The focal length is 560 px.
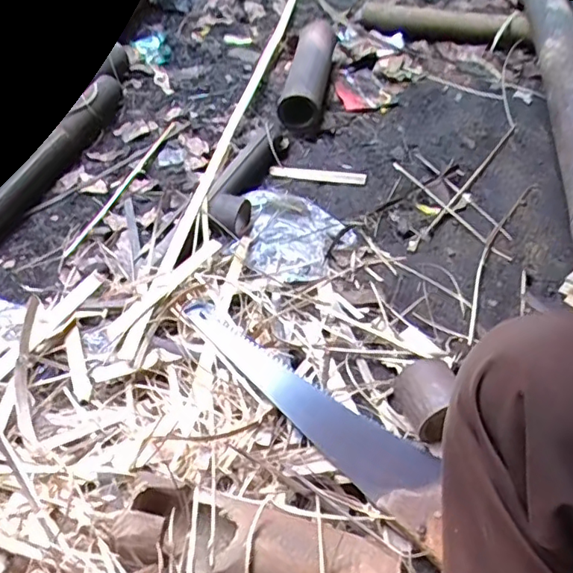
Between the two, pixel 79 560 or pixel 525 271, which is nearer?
pixel 79 560

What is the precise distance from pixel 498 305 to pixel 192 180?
0.58 m

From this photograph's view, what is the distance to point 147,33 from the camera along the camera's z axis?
1402mm

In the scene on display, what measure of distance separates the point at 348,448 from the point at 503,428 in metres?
0.40

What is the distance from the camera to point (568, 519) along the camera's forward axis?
0.981 ft

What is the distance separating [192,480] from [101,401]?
188 millimetres

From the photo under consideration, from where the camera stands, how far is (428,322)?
32.64 inches

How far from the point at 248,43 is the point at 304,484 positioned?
1.11 m

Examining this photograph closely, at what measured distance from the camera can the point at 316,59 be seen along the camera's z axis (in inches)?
47.17

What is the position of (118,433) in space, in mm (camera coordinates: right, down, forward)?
(-212, 184, 707)

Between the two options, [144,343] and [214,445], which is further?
[144,343]

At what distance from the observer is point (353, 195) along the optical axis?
1017mm

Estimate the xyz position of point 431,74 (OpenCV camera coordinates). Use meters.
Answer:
(0.344, -0.503, 1.333)

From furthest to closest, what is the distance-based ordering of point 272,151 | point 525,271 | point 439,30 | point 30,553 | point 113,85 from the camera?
point 439,30, point 113,85, point 272,151, point 525,271, point 30,553

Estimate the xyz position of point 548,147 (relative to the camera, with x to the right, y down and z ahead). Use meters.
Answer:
(0.496, -0.263, 1.062)

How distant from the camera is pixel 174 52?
1372mm

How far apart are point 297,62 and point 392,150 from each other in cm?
32.7

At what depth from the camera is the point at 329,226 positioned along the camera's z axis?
0.96 m

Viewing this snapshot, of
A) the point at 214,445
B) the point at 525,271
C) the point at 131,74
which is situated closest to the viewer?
the point at 214,445

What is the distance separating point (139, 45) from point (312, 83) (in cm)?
49.6

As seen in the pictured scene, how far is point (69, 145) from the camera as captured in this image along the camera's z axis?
106.3 centimetres

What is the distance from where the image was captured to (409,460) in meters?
0.68

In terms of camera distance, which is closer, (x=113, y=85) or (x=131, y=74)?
(x=113, y=85)
